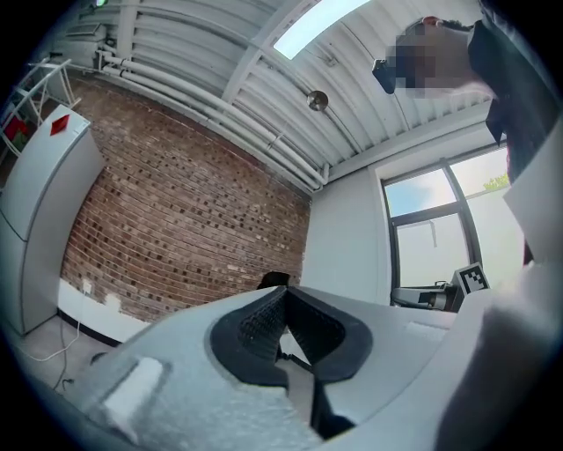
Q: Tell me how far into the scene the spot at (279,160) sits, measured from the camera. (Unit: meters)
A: It's about 1.698 m away.
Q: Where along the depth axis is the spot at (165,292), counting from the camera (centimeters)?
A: Depth: 81.9 cm.
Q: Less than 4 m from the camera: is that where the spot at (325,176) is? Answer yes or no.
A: Yes.
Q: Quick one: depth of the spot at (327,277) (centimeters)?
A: Around 147.8 cm.
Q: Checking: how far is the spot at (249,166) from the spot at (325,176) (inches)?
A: I'd say 44.4 in.
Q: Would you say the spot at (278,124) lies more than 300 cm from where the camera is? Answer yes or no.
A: No.
